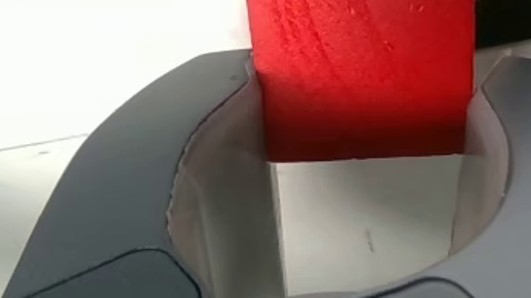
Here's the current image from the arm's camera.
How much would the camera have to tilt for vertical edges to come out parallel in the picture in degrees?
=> 51 degrees.
